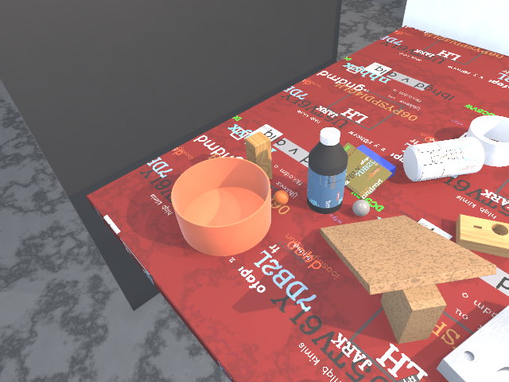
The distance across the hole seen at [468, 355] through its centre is 1.2 cm.
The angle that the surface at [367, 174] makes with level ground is 23°.
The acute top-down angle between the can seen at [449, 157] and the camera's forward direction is 86°.
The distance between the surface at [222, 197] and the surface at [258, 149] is 11.4 cm.
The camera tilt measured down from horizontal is 45°.
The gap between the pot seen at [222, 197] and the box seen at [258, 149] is 1.8 cm.
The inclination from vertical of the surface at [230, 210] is 90°.
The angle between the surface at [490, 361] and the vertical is 90°.
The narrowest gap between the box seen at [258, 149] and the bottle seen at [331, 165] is 8.2 cm.
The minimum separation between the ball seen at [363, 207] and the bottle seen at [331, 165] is 2.1 cm.
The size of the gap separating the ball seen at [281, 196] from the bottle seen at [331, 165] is 3.3 cm.
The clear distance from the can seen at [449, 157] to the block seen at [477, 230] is 8.7 cm.
